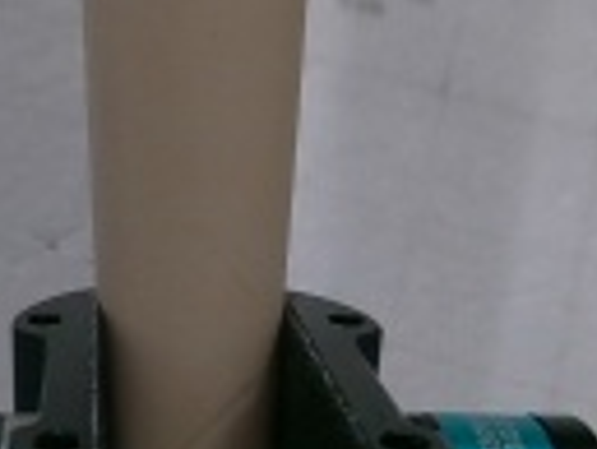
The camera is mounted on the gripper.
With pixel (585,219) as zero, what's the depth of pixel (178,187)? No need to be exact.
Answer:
-7 cm
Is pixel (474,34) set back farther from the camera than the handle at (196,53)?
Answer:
yes
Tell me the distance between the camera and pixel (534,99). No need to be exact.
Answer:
16 cm
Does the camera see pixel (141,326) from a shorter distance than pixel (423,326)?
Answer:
yes
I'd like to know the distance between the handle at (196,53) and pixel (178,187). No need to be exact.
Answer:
1 cm
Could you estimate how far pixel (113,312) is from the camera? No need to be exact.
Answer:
9 cm
